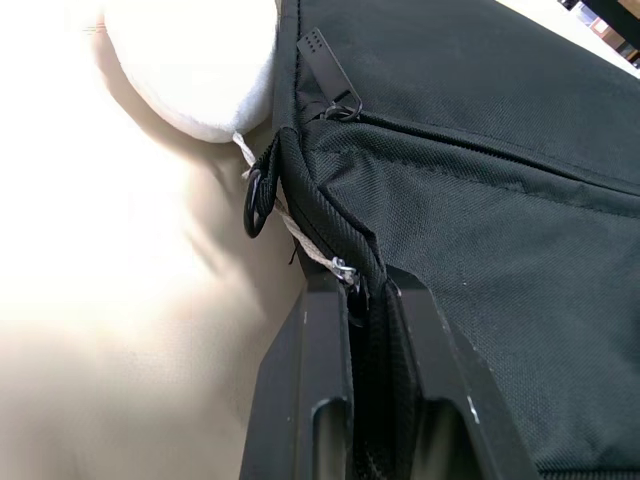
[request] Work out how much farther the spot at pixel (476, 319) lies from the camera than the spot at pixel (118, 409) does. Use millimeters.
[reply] 20mm
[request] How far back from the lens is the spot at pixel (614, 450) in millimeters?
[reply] 112mm
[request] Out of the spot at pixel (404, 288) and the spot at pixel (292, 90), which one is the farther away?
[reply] the spot at pixel (292, 90)
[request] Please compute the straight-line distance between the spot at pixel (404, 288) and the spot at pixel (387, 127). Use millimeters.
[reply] 67mm
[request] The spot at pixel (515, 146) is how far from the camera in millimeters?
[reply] 144mm
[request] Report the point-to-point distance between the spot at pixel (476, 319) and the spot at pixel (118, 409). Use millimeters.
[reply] 98mm
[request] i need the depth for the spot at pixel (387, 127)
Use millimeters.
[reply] 126mm
